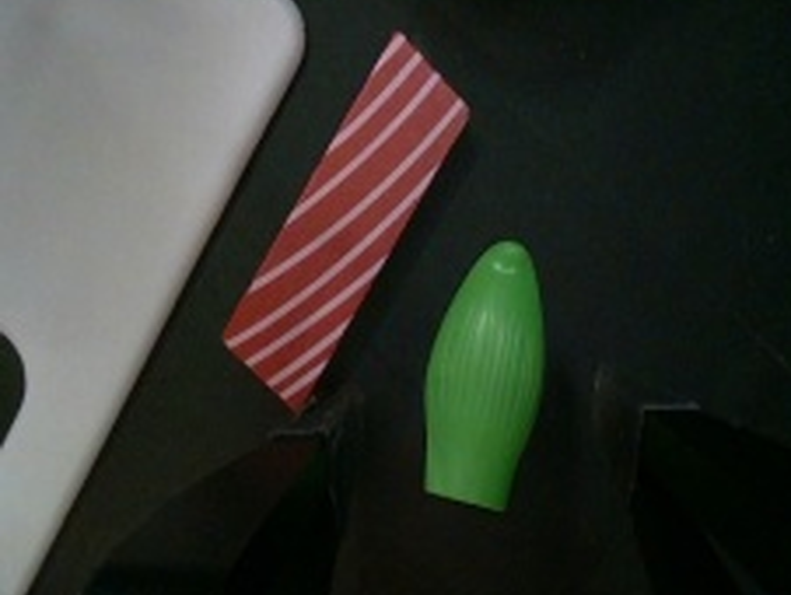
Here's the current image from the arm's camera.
the red-and-white striped block grasp width (inches): 1.0
estimated depth of the red-and-white striped block (inches): 5.8
